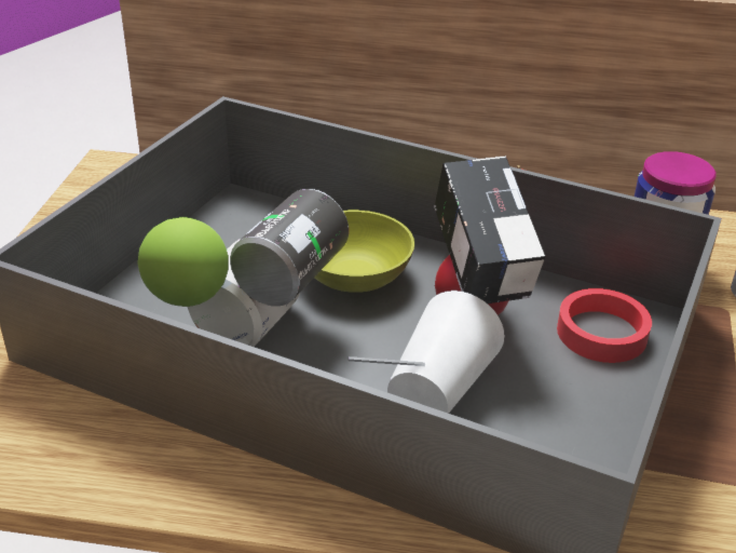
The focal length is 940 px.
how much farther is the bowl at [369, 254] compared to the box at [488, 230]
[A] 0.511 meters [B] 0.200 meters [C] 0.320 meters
B
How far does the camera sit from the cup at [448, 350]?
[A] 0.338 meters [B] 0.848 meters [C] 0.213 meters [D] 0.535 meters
B
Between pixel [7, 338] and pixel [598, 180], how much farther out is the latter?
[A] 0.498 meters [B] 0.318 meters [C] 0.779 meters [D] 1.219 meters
A
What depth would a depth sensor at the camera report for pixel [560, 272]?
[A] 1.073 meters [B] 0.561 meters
A
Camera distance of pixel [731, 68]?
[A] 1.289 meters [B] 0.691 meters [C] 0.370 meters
A
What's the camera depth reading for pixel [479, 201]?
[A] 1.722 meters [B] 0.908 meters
B
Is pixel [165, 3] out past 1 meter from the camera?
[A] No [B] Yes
B
